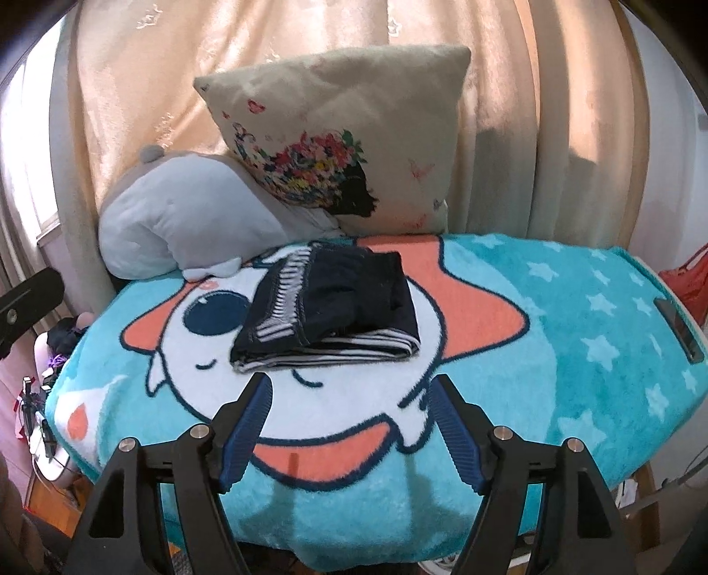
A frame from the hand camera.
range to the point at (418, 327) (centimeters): 27
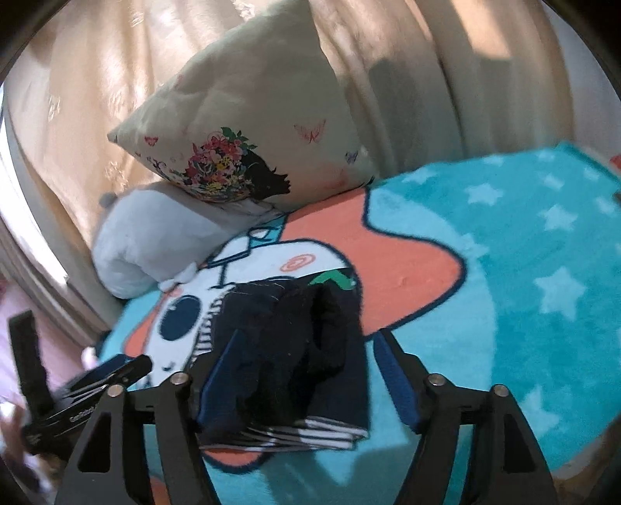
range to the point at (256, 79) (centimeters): 20
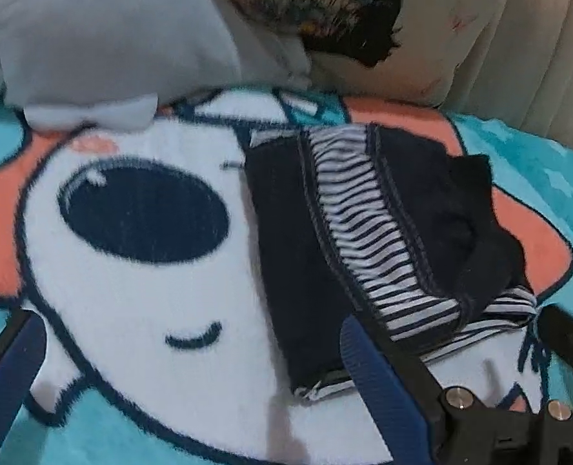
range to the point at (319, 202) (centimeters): 21
